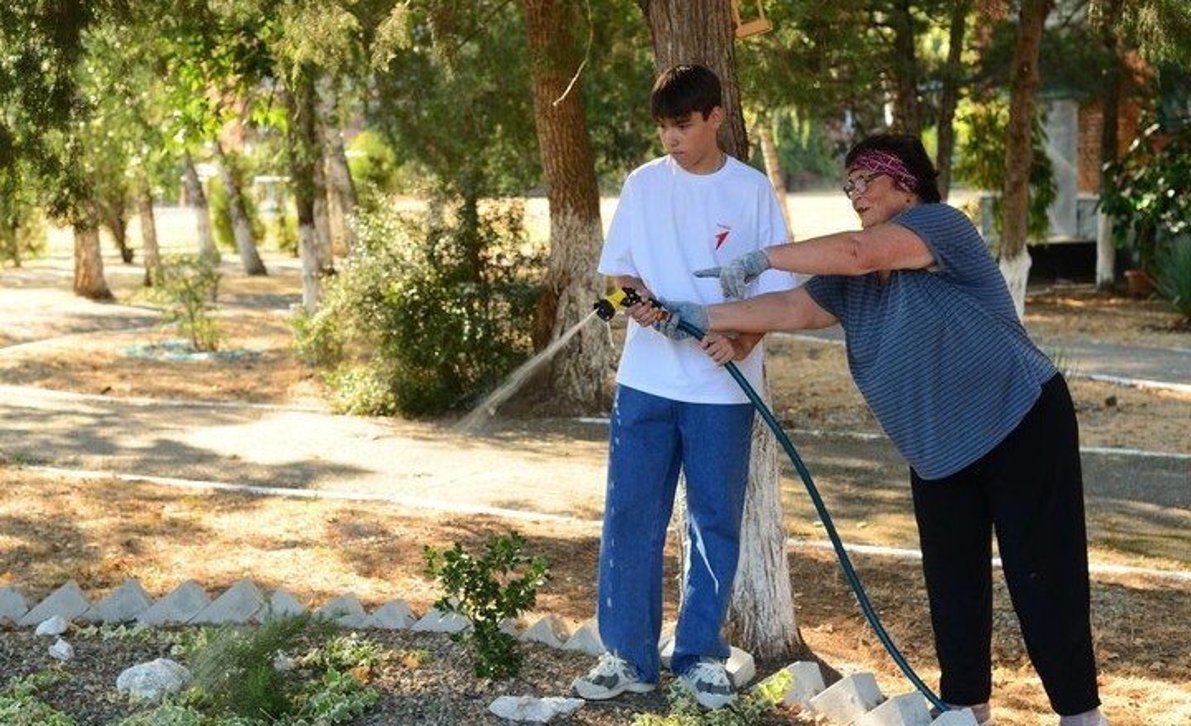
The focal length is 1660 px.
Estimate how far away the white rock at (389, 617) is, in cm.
541.8
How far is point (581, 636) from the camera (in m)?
5.11
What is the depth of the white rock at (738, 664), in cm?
479.3
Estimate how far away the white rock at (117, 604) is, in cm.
564.8
